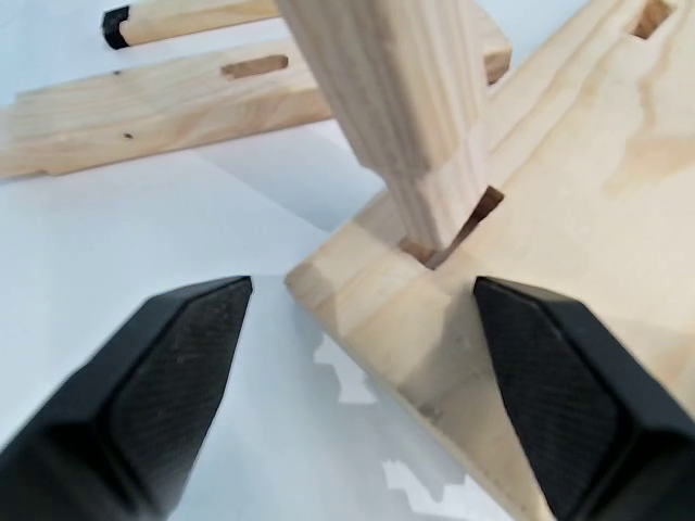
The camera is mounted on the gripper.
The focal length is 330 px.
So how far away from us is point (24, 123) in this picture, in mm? 151 millimeters from the camera.
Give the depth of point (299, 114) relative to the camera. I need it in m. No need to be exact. The camera is 0.16 meters from point (299, 114).
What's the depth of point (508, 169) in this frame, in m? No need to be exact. About 0.11 meters.
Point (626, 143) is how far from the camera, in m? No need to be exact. Estimated at 0.11 meters.
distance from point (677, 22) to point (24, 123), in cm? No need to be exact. I get 30 centimeters.
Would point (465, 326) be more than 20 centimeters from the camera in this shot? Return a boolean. false
